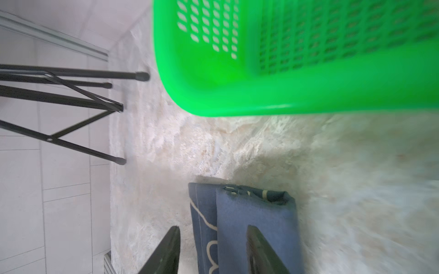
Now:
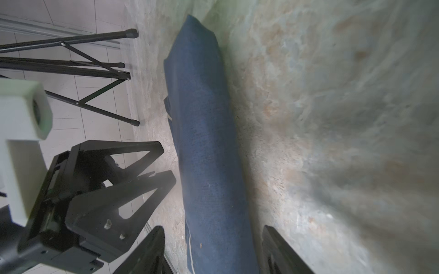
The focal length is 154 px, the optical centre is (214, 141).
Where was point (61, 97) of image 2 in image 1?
[25, 130]
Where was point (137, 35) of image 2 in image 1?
[148, 79]
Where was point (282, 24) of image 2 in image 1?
[386, 247]
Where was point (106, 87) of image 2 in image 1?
[89, 120]
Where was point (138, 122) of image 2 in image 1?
[125, 161]
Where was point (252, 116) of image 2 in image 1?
out of view
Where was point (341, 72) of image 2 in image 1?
out of view
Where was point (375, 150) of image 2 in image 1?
out of view
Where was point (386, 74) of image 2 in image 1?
out of view
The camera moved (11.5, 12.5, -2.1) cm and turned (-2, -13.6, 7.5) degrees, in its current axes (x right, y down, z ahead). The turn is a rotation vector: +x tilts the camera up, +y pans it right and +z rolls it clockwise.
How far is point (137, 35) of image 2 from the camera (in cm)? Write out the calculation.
Same point in image 1: (148, 79)
Lens distortion: small, but non-square pixels can throw off triangulation
Depth ≈ 39.6 cm
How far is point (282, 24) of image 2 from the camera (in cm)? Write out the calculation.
Same point in image 1: (386, 247)
Lens distortion: small, but non-square pixels can throw off triangulation
Depth ≈ 10.4 cm
